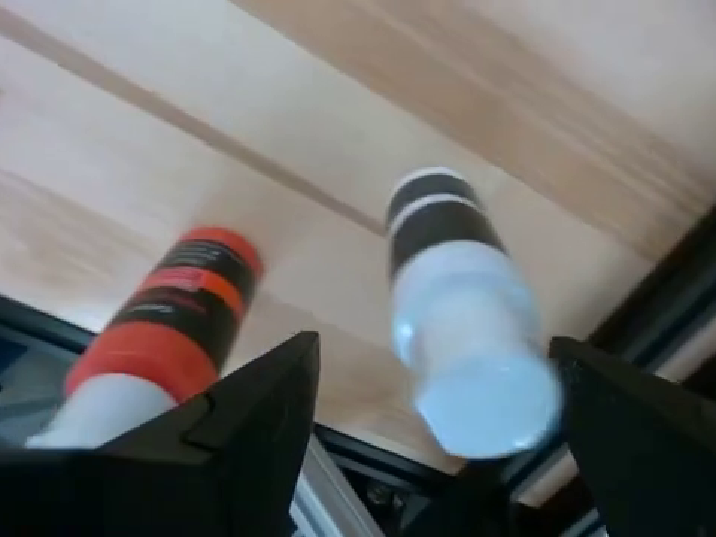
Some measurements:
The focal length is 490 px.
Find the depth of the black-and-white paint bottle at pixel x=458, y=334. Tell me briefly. 9.3 centimetres or so.
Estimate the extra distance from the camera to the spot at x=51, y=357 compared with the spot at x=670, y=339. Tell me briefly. 3.8 centimetres more distance.
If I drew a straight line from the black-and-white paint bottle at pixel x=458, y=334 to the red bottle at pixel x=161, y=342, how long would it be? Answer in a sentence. That's roughly 7.5 centimetres.
